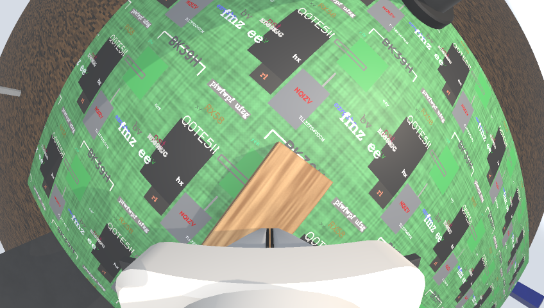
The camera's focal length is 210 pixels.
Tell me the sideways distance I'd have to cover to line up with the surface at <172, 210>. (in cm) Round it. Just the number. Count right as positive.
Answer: -9
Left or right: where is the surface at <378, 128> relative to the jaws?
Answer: right
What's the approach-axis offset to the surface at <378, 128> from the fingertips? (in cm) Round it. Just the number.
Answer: 5
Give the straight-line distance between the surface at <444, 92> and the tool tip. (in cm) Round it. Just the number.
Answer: 24
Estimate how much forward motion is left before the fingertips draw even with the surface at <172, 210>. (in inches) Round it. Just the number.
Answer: 2
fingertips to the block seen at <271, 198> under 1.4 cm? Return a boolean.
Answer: False
